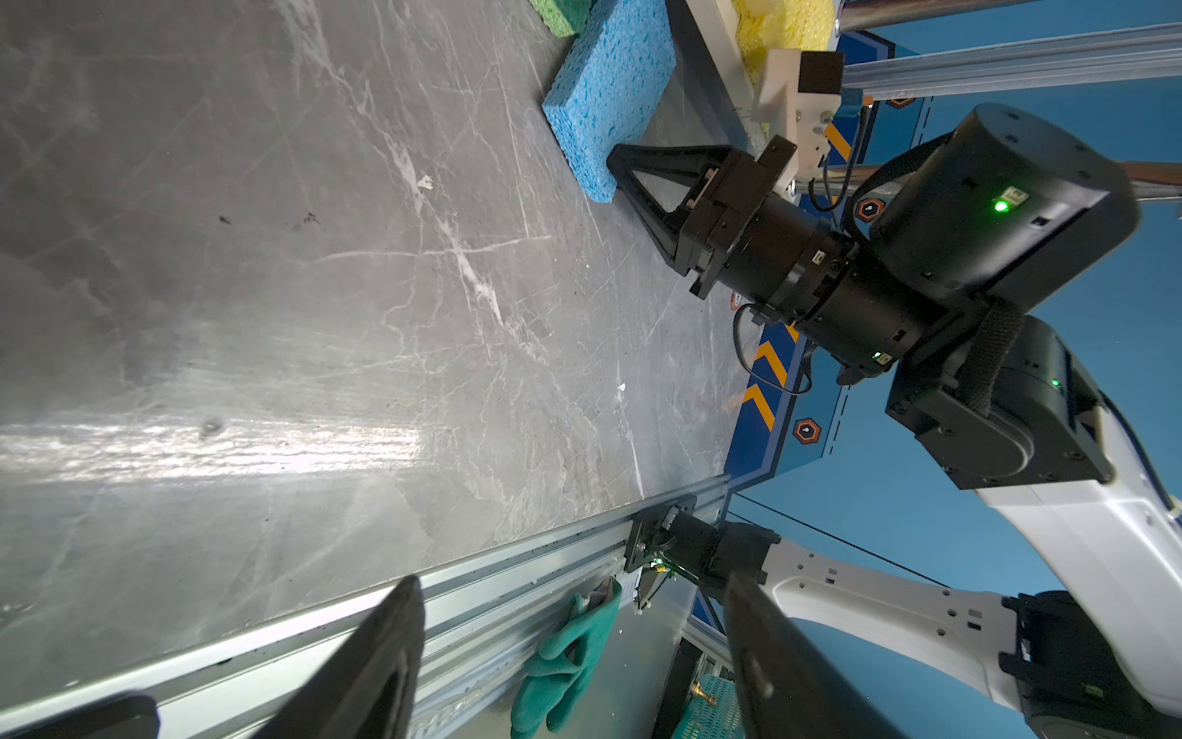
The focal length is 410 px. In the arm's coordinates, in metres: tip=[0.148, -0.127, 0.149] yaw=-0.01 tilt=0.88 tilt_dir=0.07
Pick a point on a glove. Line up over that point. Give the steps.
Glove: pixel (560, 670)
Going straight down, the gripper lands at: (310, 400)
Error right in the picture ≈ 0.120 m
Error up in the picture ≈ -0.281 m
Picture right, in the arm's axes = (cos(yaw), sin(yaw)) = (cos(-0.01), sin(-0.01)) = (1.000, -0.010)
Picture up, in the arm's axes = (-sin(yaw), cos(yaw)) = (0.010, 1.000)
Move = error right · picture right + error up · picture up = 0.120 · (1.000, -0.010) + (-0.281) · (0.010, 1.000) = (0.117, -0.282) m
Target = tip + move = (0.148, -0.127) + (0.117, -0.282) = (0.265, -0.409) m
Length of the move = √(0.117² + (-0.282)²) = 0.305 m
Lined up before the move (within 0.02 m)? 0.305 ≥ 0.02, so no
